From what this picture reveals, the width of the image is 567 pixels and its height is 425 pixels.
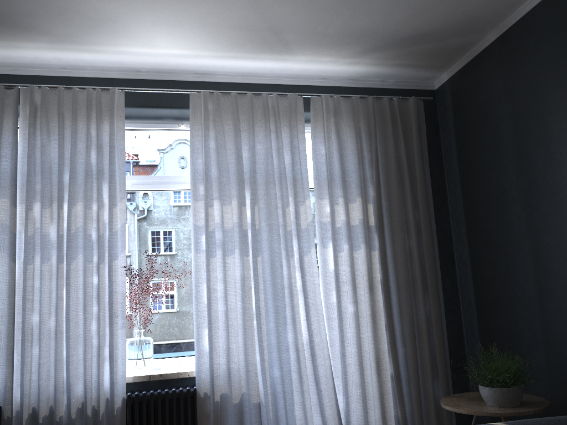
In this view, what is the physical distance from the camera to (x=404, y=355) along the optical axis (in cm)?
351

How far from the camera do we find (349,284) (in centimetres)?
352

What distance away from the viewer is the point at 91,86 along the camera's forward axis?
3.55 m

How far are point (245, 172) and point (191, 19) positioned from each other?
41.6 inches

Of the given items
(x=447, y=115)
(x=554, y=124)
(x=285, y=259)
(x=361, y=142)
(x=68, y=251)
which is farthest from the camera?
(x=447, y=115)

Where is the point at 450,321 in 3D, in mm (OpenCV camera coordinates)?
(1297, 789, 3814)

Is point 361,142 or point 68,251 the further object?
point 361,142

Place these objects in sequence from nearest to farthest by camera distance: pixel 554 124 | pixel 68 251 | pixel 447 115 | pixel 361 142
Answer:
pixel 554 124, pixel 68 251, pixel 361 142, pixel 447 115

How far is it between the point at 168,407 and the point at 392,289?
173cm

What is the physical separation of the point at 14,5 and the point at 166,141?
135 centimetres

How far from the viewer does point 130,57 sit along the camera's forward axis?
3415mm

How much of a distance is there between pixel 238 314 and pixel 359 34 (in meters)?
2.05

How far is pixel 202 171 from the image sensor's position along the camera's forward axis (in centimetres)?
343

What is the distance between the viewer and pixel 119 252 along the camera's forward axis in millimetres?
3213

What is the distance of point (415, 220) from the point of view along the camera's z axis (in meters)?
3.65

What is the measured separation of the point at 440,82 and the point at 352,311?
6.69 ft

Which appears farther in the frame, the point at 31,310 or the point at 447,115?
the point at 447,115

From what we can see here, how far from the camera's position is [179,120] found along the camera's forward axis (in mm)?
3875

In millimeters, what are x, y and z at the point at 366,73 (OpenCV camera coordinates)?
(659, -1163, 3881)

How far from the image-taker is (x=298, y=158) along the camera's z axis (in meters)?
3.55

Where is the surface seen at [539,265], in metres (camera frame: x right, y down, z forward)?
(1.57, 0.28, 3.01)

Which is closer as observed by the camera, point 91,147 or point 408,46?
point 91,147

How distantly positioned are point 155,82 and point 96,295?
1.61 m
